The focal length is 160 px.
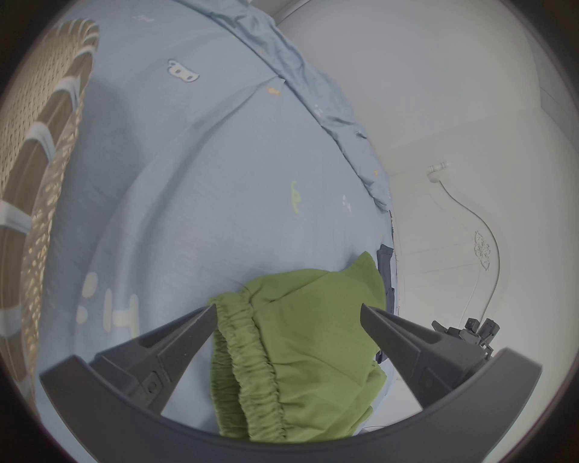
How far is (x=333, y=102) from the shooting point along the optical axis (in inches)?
15.91

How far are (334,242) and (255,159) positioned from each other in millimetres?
192

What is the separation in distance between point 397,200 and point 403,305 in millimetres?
757

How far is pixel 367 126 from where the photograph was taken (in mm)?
1219

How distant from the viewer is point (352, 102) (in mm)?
1042

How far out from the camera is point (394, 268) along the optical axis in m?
0.777

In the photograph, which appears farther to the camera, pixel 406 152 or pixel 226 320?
pixel 406 152

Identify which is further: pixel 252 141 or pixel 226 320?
pixel 252 141

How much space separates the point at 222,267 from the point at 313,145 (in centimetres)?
31.1

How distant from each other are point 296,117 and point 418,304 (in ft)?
3.379

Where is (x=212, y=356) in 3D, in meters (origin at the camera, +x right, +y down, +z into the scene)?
(-0.059, 0.095, 0.092)

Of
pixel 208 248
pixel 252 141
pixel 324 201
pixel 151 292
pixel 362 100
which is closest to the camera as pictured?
pixel 151 292

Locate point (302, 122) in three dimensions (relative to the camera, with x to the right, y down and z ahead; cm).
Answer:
(2.8, -24.5, 30.5)

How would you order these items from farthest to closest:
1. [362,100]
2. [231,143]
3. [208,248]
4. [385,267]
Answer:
[362,100], [385,267], [231,143], [208,248]

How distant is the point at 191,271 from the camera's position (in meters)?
0.101

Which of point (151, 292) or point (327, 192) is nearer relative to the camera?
point (151, 292)

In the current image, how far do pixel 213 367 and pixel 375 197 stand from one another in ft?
2.553

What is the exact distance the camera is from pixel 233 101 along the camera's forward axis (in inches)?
6.52

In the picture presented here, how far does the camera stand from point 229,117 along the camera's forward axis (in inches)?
6.22

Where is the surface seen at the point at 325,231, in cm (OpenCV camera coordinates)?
(6.0, -0.1, 26.0)

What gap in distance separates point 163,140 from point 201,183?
0.167ft

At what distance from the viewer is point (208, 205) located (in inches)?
4.83

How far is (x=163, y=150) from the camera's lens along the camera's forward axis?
95mm
